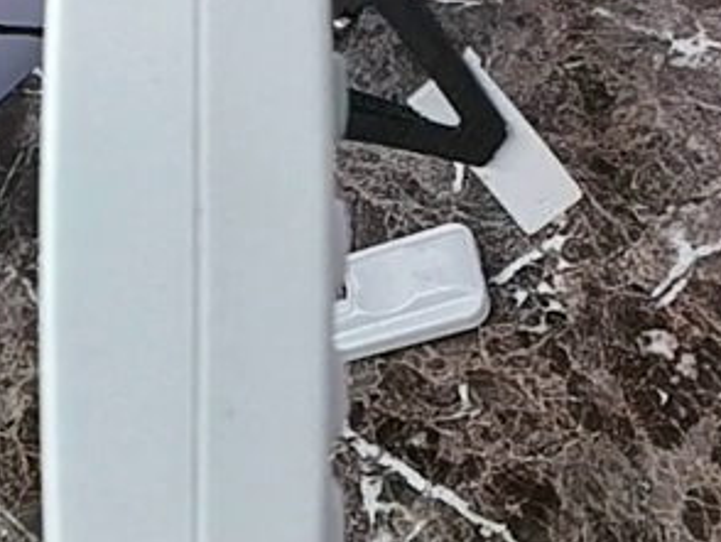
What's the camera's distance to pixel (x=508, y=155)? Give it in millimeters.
284
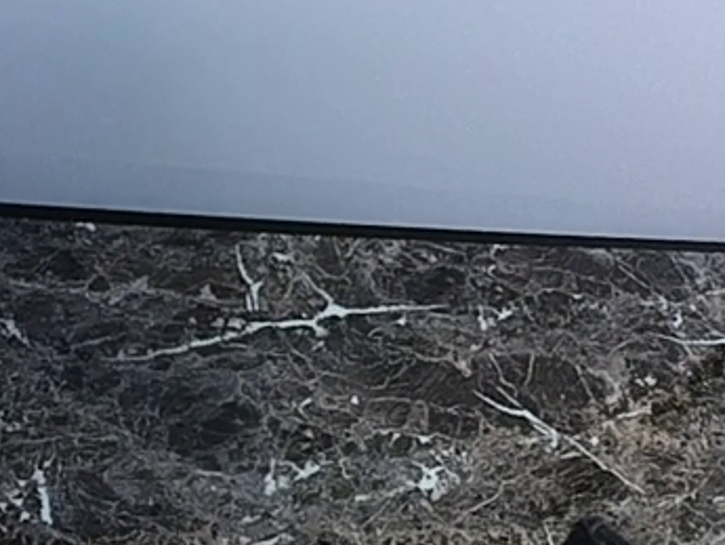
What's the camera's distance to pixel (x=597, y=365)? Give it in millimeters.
638
